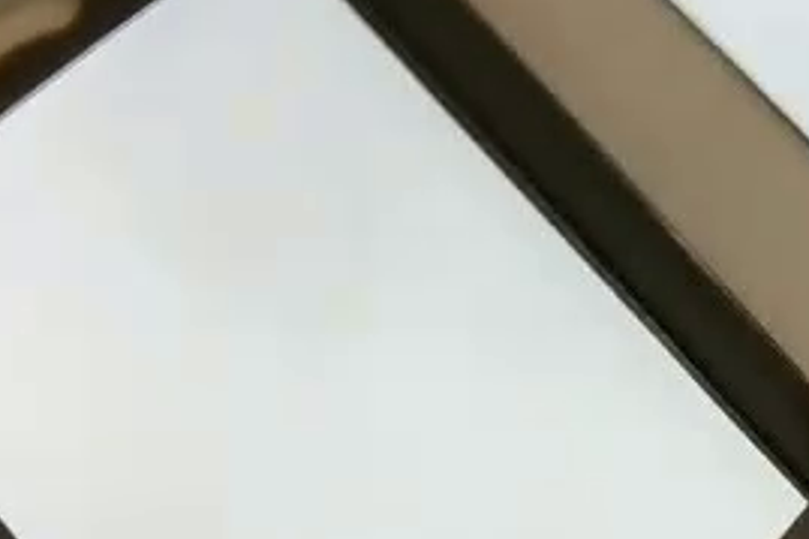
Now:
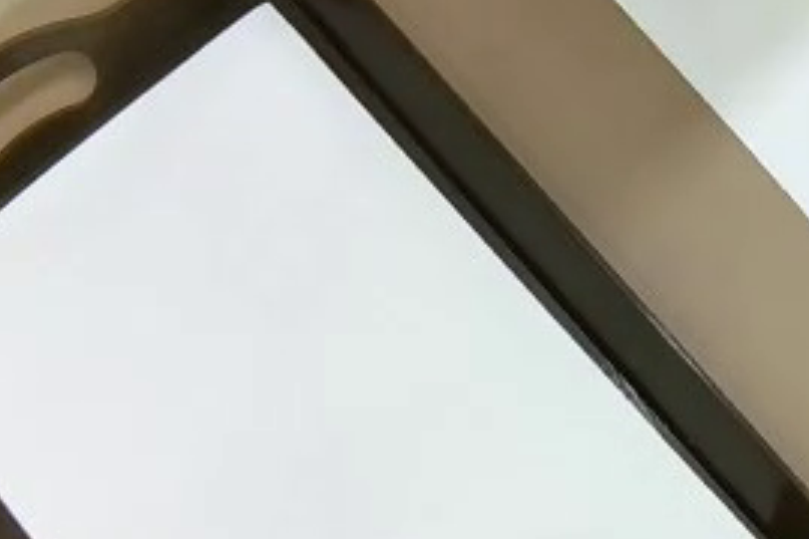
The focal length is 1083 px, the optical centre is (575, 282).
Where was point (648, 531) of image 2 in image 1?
[697, 495]
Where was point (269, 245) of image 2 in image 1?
[278, 186]
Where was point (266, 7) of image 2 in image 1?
out of view
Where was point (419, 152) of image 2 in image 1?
[443, 88]
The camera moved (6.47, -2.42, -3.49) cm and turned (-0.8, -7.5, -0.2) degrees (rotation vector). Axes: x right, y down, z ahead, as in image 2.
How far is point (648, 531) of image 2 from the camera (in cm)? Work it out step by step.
In image 1: (697, 495)
Lens distortion: small
Without the rotation = (697, 495) rotated by (0.8, 7.5, 0.2) degrees = (842, 485)
Parallax in x = 842 - 648 = 194 px
Pixels from centre = 842 - 575 = 267 px
Depth = (focal length · move right - pixels from centre · move ahead) / parallax = (1083 · 6.47 - 267 · (-3.49)) / 194 = (7007.01 - (-931.83)) / 194 = 7938.84 / 194 = 40.9 cm
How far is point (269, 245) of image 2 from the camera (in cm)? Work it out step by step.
In image 1: (278, 186)
Lens distortion: too large to triangulate
Depth by eye ≈ 41.0 cm
